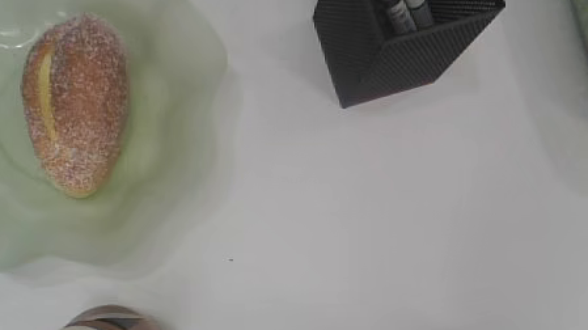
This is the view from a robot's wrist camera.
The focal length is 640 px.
[request] is the bread over 3.3 centimetres wide
Write 1 for yes and 0 for no.
[reply] 1
[request] Using depth, how far is the pen holder near (372,60) from the bread near (76,87)? No need to be exact. Write numbers in words.
[reply] seventeen centimetres
[request] If you measured the bread with a tape, what would you get along its longest side? No need to be exact. Write numbers in words.
[reply] eleven centimetres
[request] please estimate depth for the bread
No need to be exact. Write numbers in words.
[reply] thirty-eight centimetres
